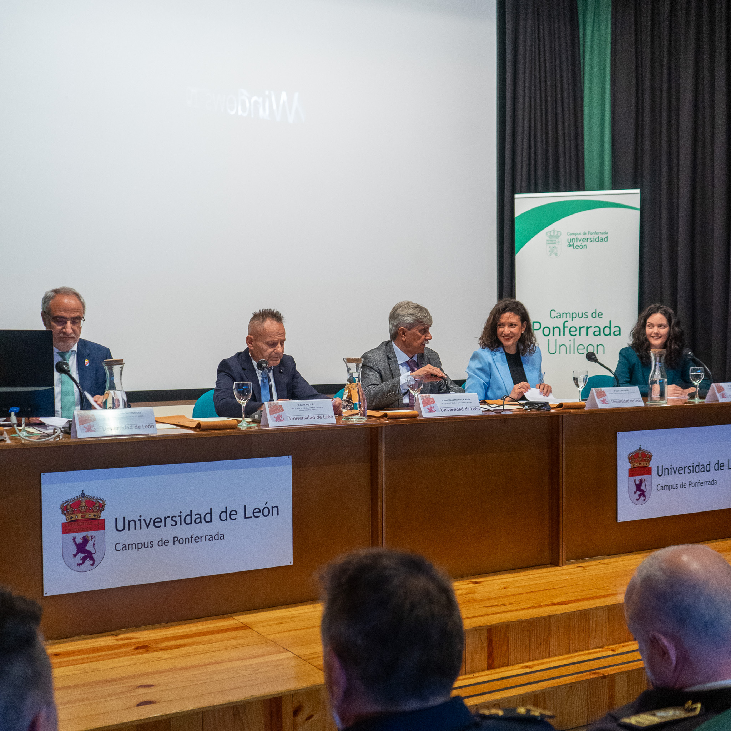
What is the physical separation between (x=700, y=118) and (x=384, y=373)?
116 inches

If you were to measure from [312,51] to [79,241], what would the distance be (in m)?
1.75

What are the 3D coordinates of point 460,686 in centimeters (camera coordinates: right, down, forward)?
(25, 86, 206)

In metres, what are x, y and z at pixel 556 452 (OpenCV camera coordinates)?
(0.68, 0.31, 2.75)

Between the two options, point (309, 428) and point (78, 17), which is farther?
point (78, 17)

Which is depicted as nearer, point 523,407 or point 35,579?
point 35,579

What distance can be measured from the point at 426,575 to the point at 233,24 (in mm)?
4044

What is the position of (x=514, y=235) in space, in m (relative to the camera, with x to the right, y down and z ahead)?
(0.98, -0.86, 5.09)

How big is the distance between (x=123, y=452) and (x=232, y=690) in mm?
710

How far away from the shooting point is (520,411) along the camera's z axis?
9.05 feet

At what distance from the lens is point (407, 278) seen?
4844 millimetres

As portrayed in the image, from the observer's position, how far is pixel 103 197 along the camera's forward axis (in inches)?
157

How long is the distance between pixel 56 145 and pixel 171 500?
8.20 feet

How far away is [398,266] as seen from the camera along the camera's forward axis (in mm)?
4816

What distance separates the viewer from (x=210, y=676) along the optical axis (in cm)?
187

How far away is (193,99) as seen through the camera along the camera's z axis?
420 centimetres

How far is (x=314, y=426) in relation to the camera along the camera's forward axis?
94.0 inches

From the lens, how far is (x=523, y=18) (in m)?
5.11

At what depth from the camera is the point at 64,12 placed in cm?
387

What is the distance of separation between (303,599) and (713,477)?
173 centimetres

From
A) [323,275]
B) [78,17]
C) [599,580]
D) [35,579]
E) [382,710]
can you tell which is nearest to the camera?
[382,710]

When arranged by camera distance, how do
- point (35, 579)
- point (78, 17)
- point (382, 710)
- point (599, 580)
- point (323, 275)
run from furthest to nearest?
point (323, 275), point (78, 17), point (599, 580), point (35, 579), point (382, 710)

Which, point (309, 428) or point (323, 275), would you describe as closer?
point (309, 428)
